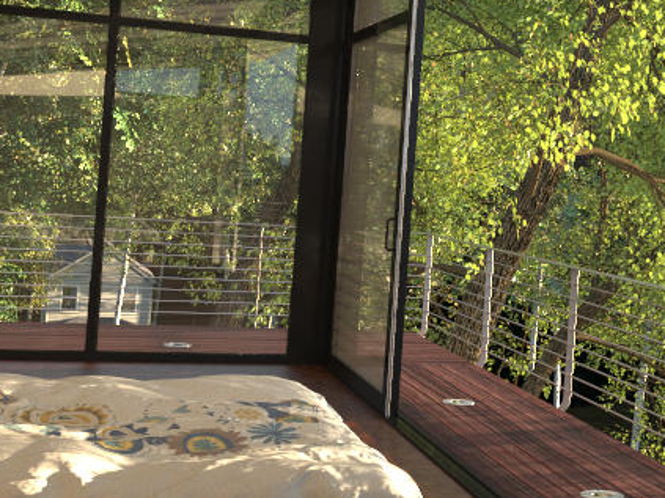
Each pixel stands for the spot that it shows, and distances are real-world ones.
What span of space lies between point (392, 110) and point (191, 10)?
6.24ft

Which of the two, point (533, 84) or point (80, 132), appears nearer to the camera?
point (80, 132)

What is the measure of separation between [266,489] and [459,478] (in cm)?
293

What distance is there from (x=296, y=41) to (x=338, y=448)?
579 cm

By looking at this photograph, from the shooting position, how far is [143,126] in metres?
8.62

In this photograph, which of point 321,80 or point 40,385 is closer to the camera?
point 40,385

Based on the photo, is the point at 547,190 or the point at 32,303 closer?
the point at 32,303

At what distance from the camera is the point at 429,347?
989cm

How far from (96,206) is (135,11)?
3.85 feet

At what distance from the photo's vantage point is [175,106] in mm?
8635

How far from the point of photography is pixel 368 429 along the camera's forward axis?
6.74m

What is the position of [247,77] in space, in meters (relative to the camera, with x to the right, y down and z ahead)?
(-0.51, -1.05, 8.70)

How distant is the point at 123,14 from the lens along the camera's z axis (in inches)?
337

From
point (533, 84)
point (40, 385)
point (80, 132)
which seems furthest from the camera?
point (533, 84)

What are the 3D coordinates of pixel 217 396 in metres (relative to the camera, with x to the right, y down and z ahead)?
(-0.30, 0.40, 3.96)

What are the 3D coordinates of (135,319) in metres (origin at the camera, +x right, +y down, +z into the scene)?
(-1.14, 0.41, 8.69)

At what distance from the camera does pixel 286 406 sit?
3706 millimetres

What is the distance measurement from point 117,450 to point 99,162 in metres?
5.56

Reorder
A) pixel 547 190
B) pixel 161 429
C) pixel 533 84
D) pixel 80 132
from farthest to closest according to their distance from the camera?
pixel 547 190, pixel 533 84, pixel 80 132, pixel 161 429

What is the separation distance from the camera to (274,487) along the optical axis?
9.31 ft

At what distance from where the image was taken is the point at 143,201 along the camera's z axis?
8.65 metres

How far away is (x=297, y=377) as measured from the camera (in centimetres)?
830

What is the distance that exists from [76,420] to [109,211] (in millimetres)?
5128
